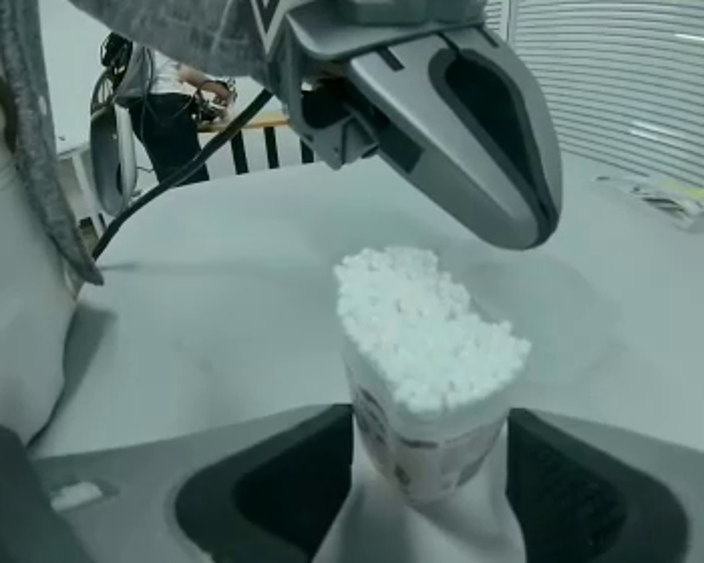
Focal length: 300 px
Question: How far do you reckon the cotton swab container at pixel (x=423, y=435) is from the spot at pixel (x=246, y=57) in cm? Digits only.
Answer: 19

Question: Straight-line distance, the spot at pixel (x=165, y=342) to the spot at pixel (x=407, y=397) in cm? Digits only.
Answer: 19

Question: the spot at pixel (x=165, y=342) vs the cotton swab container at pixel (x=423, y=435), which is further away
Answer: spot at pixel (x=165, y=342)

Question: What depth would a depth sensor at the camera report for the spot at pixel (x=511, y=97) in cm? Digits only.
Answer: 12

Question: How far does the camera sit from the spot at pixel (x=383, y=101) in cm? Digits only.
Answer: 10

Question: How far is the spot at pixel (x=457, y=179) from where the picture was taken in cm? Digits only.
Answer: 10

